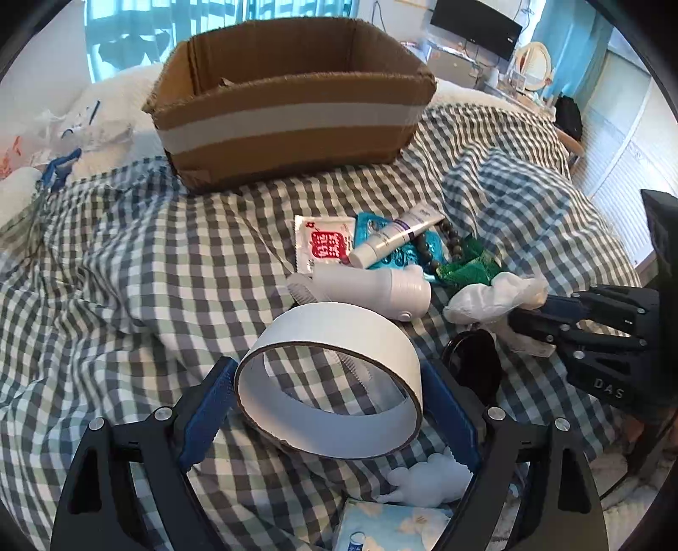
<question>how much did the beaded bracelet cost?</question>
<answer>can't tell from the photo</answer>
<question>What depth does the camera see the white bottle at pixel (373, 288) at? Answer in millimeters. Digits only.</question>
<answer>193</answer>
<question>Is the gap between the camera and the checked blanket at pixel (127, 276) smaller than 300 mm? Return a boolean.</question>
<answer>true</answer>
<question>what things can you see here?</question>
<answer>cardboard box, white ring, white tubes, small packets, dark beads, crumpled tissue, checked cloth, robot grippers, wall screen, round mirror, curtains</answer>
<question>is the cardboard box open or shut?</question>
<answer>open</answer>
